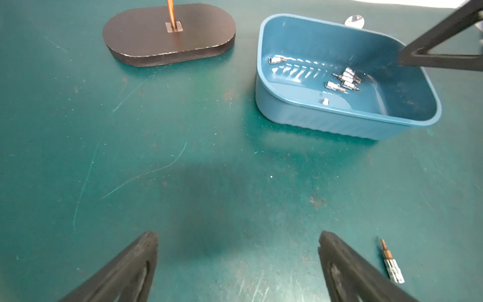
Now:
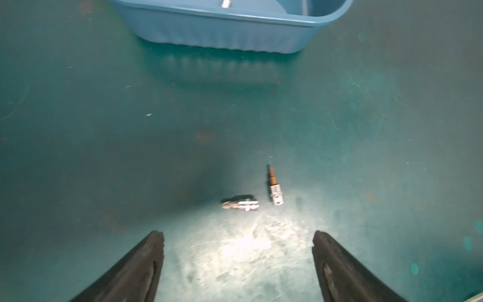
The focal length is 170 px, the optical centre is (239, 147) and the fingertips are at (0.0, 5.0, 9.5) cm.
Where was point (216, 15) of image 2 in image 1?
[342, 113]
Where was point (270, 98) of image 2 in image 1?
[366, 175]
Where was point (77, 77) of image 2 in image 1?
[219, 141]
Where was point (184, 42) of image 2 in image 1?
[300, 125]
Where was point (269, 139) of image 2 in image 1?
[373, 212]
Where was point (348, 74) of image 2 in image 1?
[428, 161]
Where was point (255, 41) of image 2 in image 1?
[357, 130]
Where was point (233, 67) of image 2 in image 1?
[332, 145]
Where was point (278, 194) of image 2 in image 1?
[397, 270]
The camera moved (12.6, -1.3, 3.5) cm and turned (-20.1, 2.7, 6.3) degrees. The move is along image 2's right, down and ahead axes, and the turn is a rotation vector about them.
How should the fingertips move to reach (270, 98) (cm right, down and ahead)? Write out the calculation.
Same point in image 1: (366, 175)
Lens distortion: small
Corrected for the turn = (366, 175) rotated by (20.1, -2.7, -6.3) degrees = (355, 101)
Parallax in x = 355 - 270 = 85 px
Pixels from centre = 355 - 239 = 116 px
Depth = (focal length · move right - pixels from centre · move ahead) / parallax = (170 · 12.6 - 116 · 3.5) / 85 = (2142 - 406) / 85 = 1736 / 85 = 20.4 cm
Right of the camera ≈ 3.7 cm
Down from the camera ≈ -5.4 cm
Offset = (right, down, depth) - fingertips = (3.7, -5.4, 20.4) - (0.0, 5.0, 9.5) = (3.7, -10.4, 10.9) cm
Between the fingers? no
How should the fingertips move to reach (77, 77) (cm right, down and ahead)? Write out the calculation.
Same point in image 1: (219, 141)
Lens distortion: small
Corrected for the turn = (219, 141) rotated by (20.1, -2.7, -6.3) degrees = (205, 81)
Parallax in x = 205 - 77 = 128 px
Pixels from centre = 205 - 239 = -34 px
Depth = (focal length · move right - pixels from centre · move ahead) / parallax = (170 · 12.6 - (-34) · 3.5) / 128 = (2142 - (-119)) / 128 = 2261 / 128 = 17.7 cm
Right of the camera ≈ -17.0 cm
Down from the camera ≈ -6.9 cm
Offset = (right, down, depth) - fingertips = (-17.0, -6.9, 17.7) - (0.0, 5.0, 9.5) = (-17.0, -11.9, 8.2) cm
Between the fingers? no
